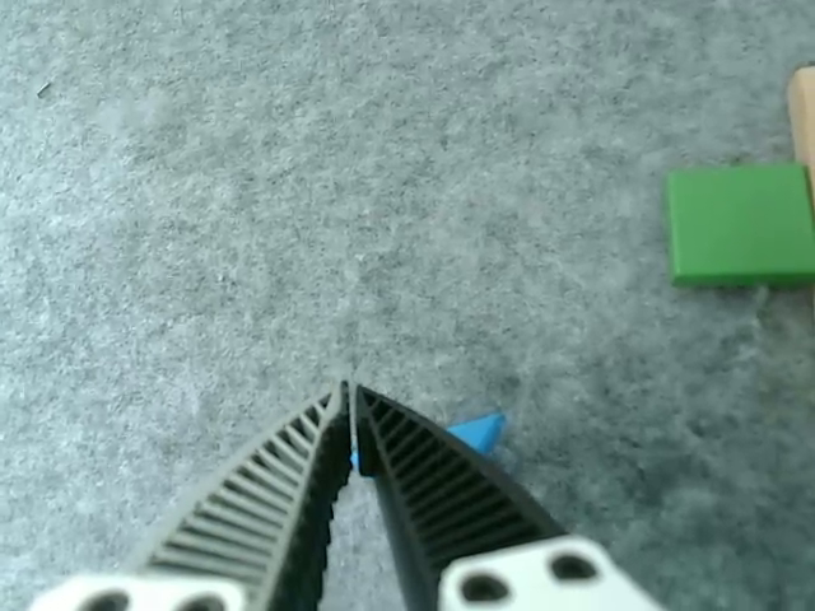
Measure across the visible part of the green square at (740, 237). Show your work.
Actual span: about 3.5 cm
Edge pixels: (738, 168), (743, 285)
Apparent span = sqrt((743 - 738)^2 + (285 - 168)^2) = 117 px
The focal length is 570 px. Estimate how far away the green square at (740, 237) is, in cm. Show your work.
Distance from the camera = focal length * actual span / apparent span = 570 * 3.5 / 117 = 17.1 cm
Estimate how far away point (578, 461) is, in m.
0.16
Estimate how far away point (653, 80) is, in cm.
19.4
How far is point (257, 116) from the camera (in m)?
0.24
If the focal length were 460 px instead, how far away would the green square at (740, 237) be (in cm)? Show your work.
Distance from the camera = focal length * actual span / apparent span = 460 * 3.5 / 117 = 13.8 cm
